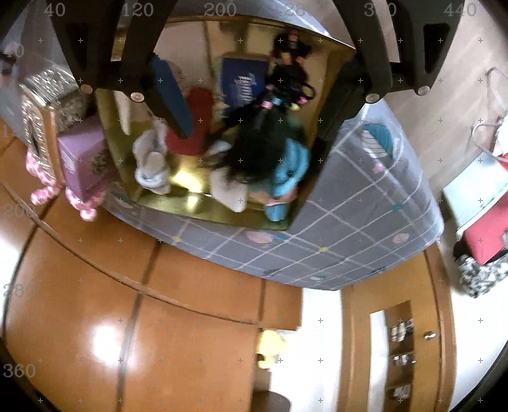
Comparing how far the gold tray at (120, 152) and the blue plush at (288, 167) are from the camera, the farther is the gold tray.
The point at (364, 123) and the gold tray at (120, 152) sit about 34.7 centimetres from each other.
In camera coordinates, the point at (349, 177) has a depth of 28.2 centimetres.
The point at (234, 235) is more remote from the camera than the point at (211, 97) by 23.7 centimetres.
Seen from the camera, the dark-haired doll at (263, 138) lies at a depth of 17.9 centimetres.
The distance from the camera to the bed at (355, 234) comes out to 39.4 centimetres.
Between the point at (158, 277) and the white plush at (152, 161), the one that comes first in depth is the white plush at (152, 161).
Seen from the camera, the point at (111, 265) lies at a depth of 39.6 centimetres.
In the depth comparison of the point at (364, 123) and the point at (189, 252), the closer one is the point at (364, 123).
